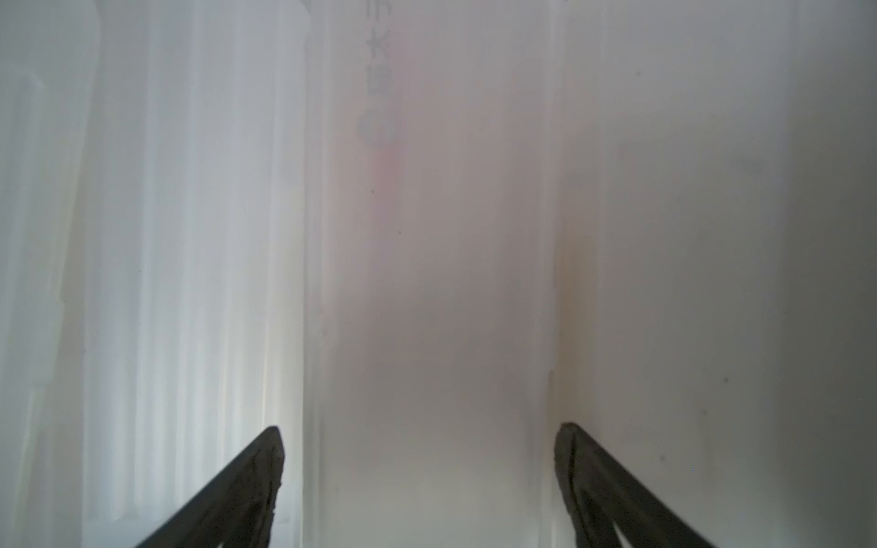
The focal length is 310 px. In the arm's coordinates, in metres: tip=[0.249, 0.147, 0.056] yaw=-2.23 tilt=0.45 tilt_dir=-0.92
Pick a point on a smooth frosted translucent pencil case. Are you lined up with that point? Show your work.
Smooth frosted translucent pencil case: at (426, 238)
Spot straight below the gripper: (422, 429)
Gap right in the picture ≈ 0.001 m
Gap up in the picture ≈ 0.060 m
Picture right, in the arm's axes = (cos(yaw), sin(yaw)) = (cos(-2.23), sin(-2.23)) = (-0.612, -0.790)
Picture up, in the arm's axes = (-sin(yaw), cos(yaw)) = (0.790, -0.612)
Move = gap right × picture right + gap up × picture up = 0.001 × (-0.612, -0.790) + 0.060 × (0.790, -0.612) = (0.047, -0.038) m
Target = tip + move = (0.249, 0.147) + (0.047, -0.038) = (0.296, 0.109) m
Distance to move = √(0.047² + (-0.038)²) = 0.060 m
Lined up (within 0.02 m)? 0.060 ≥ 0.02, so no
